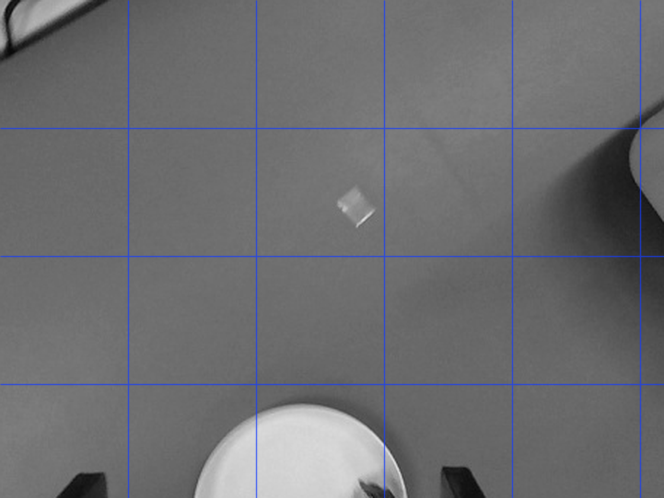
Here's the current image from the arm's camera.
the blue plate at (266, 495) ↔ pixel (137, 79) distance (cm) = 39
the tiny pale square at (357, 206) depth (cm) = 52
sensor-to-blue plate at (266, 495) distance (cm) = 49
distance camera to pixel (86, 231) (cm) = 50
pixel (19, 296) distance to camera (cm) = 49
